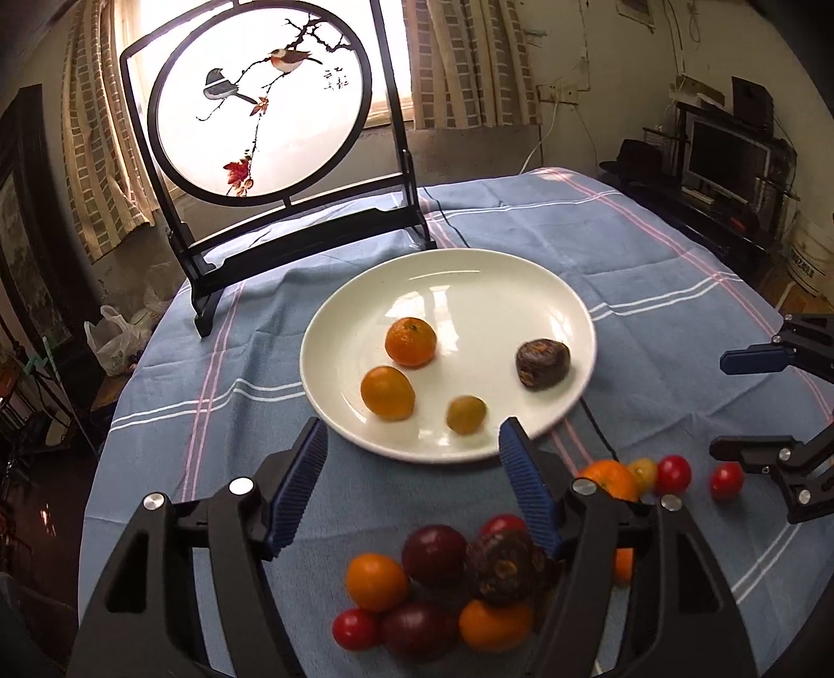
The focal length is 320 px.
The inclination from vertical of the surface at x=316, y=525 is 90 degrees.
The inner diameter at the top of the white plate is 10 inches.
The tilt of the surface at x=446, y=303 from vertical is 86 degrees.
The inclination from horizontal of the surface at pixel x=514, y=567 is 9 degrees.
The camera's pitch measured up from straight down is 47 degrees.
